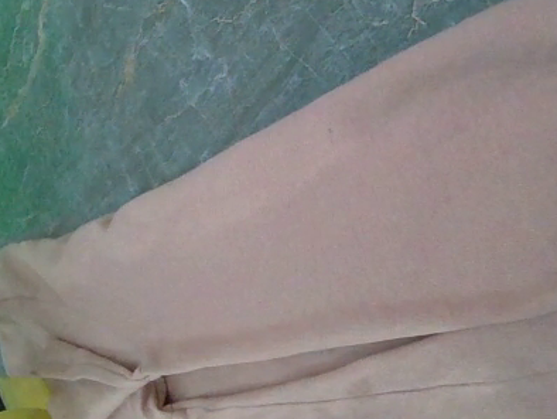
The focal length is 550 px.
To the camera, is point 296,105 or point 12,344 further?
point 12,344

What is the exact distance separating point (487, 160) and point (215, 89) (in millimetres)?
149

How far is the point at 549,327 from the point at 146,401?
10.22 inches

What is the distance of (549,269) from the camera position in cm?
18.0

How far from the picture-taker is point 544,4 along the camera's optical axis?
0.553 feet

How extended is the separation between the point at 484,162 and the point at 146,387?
0.257m

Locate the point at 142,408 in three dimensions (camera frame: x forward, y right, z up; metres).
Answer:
(0.357, -0.086, -0.127)

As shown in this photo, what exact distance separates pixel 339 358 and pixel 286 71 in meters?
0.133

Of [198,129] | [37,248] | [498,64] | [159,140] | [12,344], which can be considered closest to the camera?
[498,64]

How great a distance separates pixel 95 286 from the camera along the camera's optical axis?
38.7cm

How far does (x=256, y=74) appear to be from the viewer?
0.267 m

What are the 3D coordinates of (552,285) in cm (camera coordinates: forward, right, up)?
(17.9, 9.3, -2.6)

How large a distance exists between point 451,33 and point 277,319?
0.155 metres

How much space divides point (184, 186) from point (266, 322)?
0.293 feet

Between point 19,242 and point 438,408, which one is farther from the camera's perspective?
point 19,242

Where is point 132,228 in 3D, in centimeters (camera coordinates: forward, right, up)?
(35.0, -8.9, -1.2)

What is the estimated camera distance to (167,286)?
13.14 inches

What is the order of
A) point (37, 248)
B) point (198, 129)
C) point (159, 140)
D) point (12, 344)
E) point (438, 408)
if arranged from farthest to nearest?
point (12, 344)
point (37, 248)
point (159, 140)
point (198, 129)
point (438, 408)

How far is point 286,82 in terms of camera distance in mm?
254

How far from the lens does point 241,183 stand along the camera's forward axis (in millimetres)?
280

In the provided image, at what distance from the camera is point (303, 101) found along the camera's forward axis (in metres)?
0.249

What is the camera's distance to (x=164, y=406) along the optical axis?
1.135ft
